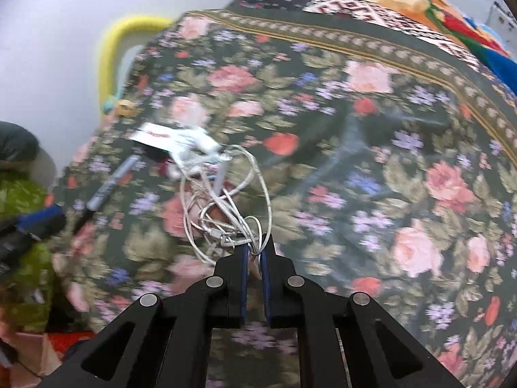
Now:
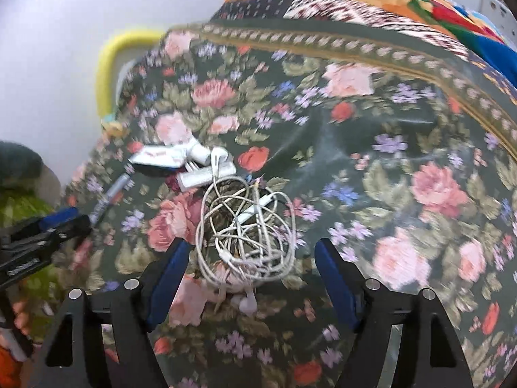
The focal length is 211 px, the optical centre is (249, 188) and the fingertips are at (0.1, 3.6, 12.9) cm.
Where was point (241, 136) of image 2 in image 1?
[263, 121]
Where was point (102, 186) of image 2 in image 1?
[108, 167]
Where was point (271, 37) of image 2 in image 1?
[291, 29]
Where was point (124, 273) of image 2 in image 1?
[135, 260]
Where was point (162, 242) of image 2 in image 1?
[179, 226]
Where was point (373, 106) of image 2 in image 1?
[393, 104]
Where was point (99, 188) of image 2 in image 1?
[104, 168]
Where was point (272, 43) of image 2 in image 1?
[293, 35]
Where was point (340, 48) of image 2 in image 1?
[360, 46]
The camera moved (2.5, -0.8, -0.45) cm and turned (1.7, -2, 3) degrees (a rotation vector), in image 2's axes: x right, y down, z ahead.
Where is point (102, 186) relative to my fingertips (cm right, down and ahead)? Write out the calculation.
In image 1: (108, 167)
Lens distortion: too large to triangulate
Estimated depth ≈ 21.7 cm
Right of the camera ≈ -18.3 cm
Down from the camera ≈ -0.2 cm
Offset = (right, down, depth) - fingertips = (-18.3, -0.2, 21.7) - (0.1, 3.6, 12.9) = (-18.4, -3.8, 8.8) cm
Between the fingers? no
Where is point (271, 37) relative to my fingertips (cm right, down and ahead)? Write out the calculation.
In image 1: (291, 29)
Lens distortion: too large to triangulate
Estimated depth ≈ 23.7 cm
Right of the camera ≈ 3.1 cm
Down from the camera ≈ -21.0 cm
Offset = (right, down, depth) - fingertips = (3.1, -21.0, 23.7) - (0.1, 3.6, 12.9) = (3.0, -24.6, 10.8) cm
Between the fingers? no
